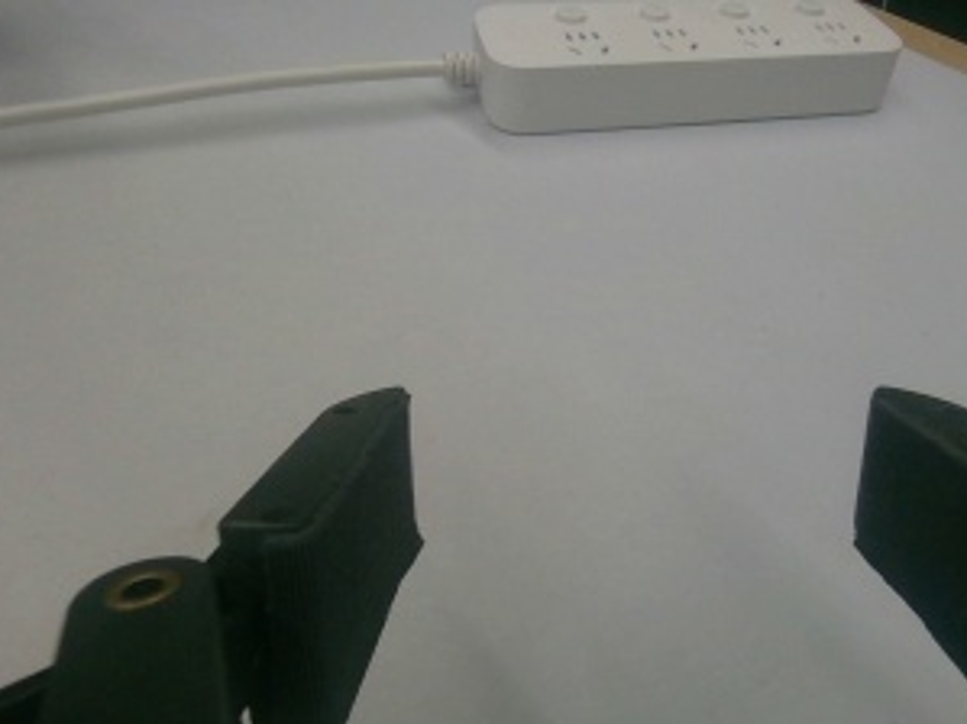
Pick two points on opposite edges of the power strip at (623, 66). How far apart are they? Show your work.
True size ≈ 19.8 cm
Opposite edges: (477, 66), (894, 66)
Size in pixels = 894 - 477 = 417 px
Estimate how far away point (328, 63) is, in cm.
34.9
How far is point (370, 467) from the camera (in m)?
0.082
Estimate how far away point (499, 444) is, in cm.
20.1
